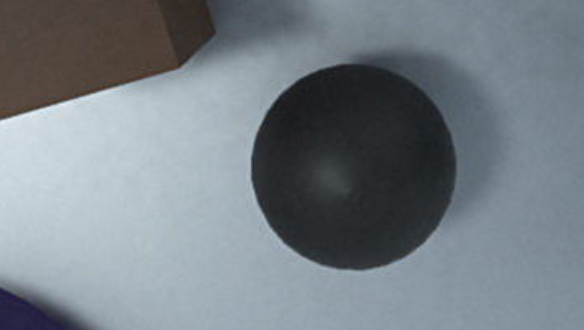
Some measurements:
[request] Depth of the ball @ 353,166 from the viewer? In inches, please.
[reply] around 7.2 inches
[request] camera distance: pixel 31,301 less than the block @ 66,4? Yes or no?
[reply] no
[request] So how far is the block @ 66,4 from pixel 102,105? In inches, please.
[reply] around 2.2 inches
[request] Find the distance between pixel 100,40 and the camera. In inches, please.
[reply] around 6.9 inches
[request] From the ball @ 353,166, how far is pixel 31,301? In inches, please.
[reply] around 3.9 inches
